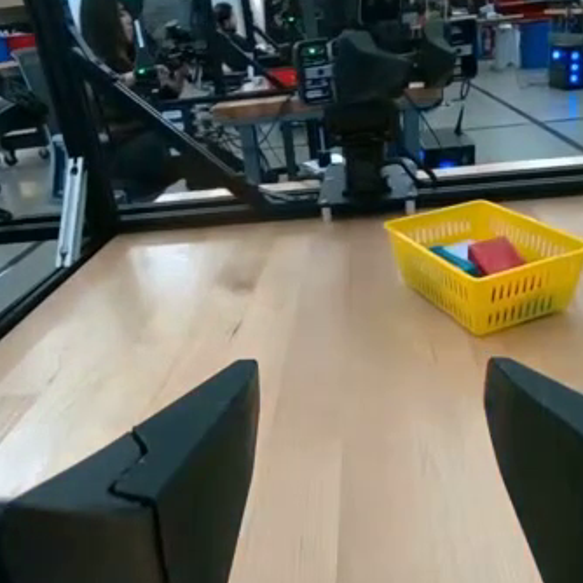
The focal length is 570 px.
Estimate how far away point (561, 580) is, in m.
0.080
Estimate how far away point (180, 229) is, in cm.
76.3
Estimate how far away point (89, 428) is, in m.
0.387
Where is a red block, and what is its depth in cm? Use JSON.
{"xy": [493, 253], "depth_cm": 46.9}
